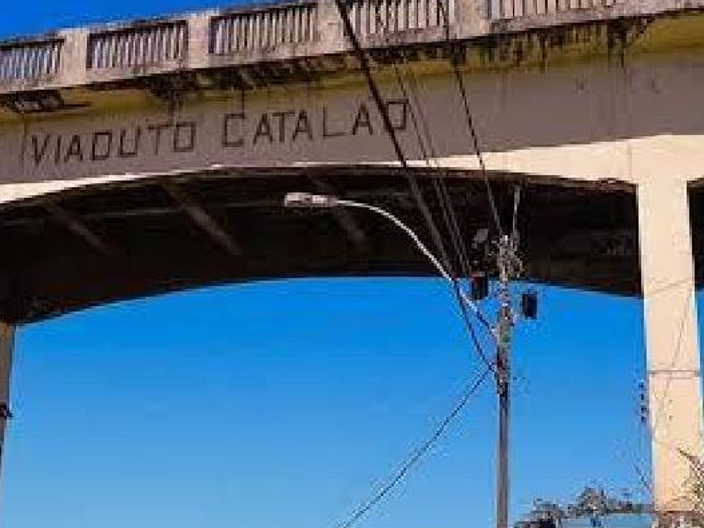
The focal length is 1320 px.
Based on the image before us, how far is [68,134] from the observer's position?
74.0 ft

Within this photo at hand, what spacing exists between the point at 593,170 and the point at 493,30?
2.54 m

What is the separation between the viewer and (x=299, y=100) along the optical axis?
2127 centimetres

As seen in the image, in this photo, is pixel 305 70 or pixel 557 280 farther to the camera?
pixel 557 280

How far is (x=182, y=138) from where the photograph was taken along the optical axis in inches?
858

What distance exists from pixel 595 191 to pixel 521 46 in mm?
2462

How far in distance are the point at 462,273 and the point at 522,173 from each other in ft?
14.3

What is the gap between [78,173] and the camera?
2231 centimetres

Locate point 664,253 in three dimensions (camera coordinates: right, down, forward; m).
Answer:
(4.37, -0.16, 18.90)

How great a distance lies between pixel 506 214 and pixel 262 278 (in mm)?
5760

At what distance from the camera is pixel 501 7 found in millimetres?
19916

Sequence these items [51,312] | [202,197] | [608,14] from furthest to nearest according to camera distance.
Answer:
[51,312] → [202,197] → [608,14]

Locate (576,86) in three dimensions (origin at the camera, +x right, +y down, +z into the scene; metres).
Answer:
(3.33, -2.66, 19.94)

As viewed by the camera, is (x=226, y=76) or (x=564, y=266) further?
(x=564, y=266)

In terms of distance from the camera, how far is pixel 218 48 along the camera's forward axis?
2117 centimetres

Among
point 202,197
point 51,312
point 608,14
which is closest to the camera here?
point 608,14

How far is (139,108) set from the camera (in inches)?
874

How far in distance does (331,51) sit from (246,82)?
5.74 ft

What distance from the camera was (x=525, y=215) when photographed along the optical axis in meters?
24.5

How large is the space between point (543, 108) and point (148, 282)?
10.6 m

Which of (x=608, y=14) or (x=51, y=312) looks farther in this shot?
(x=51, y=312)

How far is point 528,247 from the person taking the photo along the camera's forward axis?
1004 inches

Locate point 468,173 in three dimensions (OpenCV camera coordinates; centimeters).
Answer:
(176, -139, 2030)
